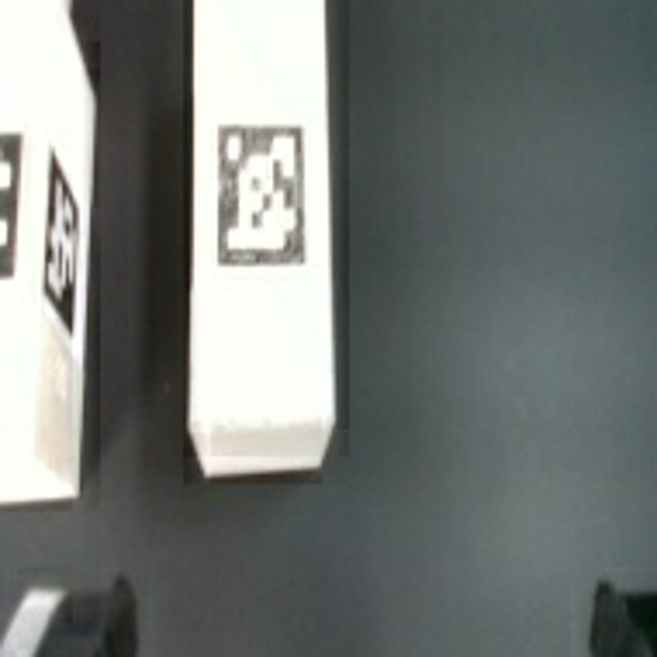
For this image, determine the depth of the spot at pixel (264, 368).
roughly 11.3 centimeters
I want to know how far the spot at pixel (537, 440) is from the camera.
roughly 15.0 centimeters
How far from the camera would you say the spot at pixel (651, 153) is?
roughly 17.0 centimeters
